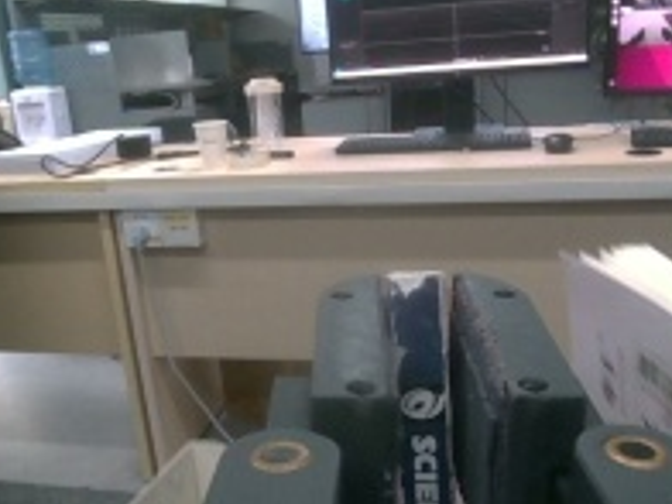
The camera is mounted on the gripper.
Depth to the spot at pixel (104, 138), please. About 189 cm from the camera.
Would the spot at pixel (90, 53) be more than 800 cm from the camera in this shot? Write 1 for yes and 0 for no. 0
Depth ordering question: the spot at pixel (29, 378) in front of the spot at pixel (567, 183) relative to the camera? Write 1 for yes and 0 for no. 0
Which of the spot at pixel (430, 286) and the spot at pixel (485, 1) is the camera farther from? The farther one is the spot at pixel (485, 1).
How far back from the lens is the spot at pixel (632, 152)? Looks like 147 cm.
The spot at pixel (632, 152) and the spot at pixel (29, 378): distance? Around 195 cm, point to point.
